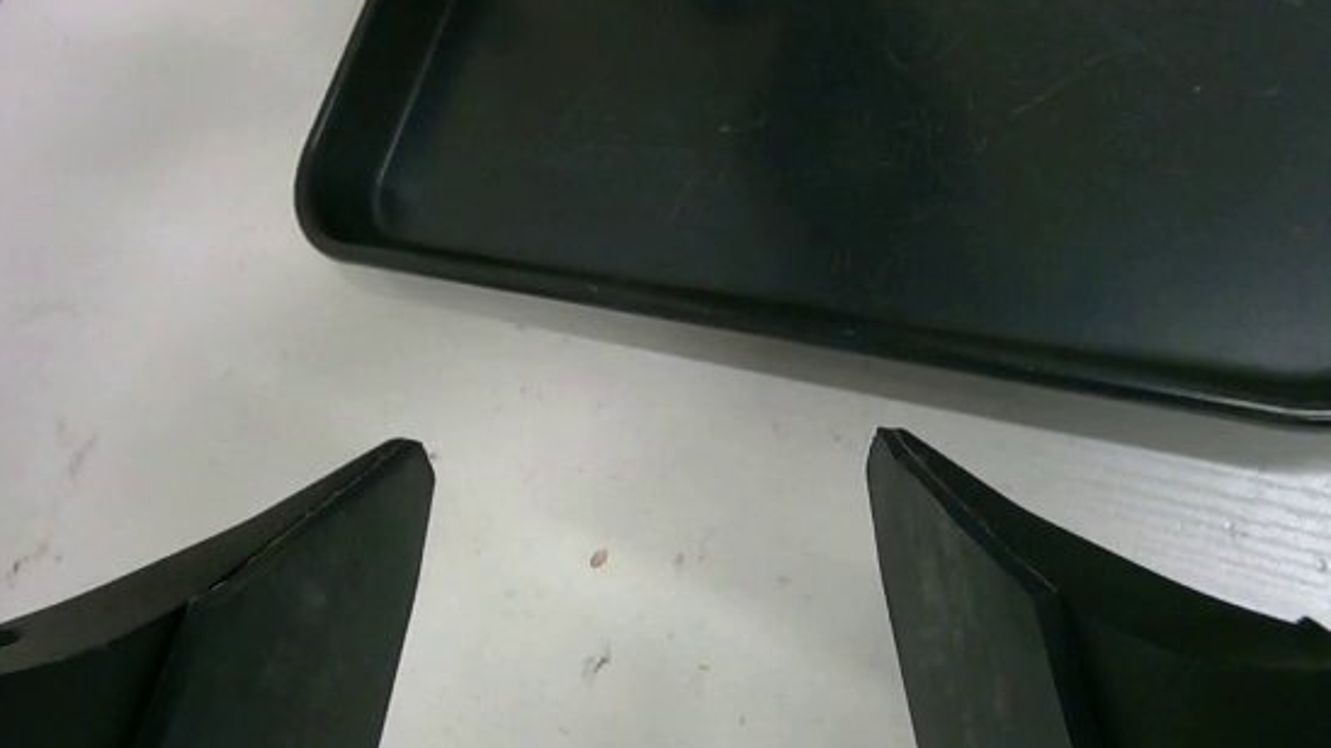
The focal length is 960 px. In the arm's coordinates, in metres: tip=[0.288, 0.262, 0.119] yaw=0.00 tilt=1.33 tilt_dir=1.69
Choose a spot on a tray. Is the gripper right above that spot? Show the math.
Tray: at (1040, 69)
Where the gripper would land: (848, 561)
Error right in the image ≈ 0.065 m
Error up in the image ≈ 0.119 m
Image right, in the arm's axes = (cos(yaw), sin(yaw)) = (cos(0.00), sin(0.00)) = (1.000, 0.000)
Image up, in the arm's axes = (-sin(yaw), cos(yaw)) = (0.000, 1.000)
Move = error right · image right + error up · image up = 0.065 · (1.000, 0.000) + 0.119 · (0.000, 1.000) = (0.065, 0.119) m
Goal = tip + move = (0.288, 0.262) + (0.065, 0.119) = (0.353, 0.381) m
Length of the move = √(0.065² + 0.119²) = 0.136 m
Lined up (within 0.02 m)? 0.136 ≥ 0.02, so no
